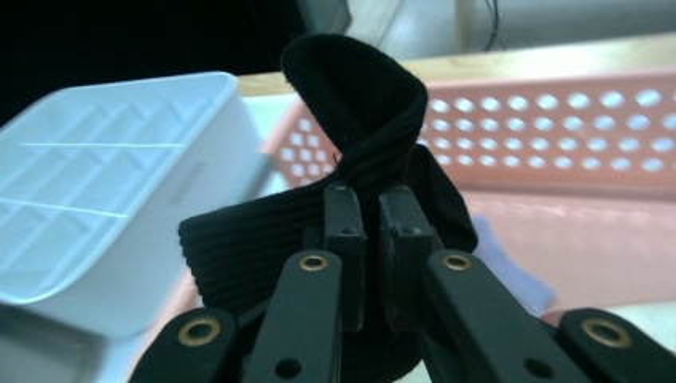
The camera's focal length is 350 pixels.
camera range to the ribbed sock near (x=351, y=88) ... 0.119 m
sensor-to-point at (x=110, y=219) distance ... 0.278 m
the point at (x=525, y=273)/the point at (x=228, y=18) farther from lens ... the point at (x=228, y=18)
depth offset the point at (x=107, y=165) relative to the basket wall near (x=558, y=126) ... 0.129 m
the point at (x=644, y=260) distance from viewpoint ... 0.190 m
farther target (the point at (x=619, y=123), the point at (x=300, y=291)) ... the point at (x=619, y=123)
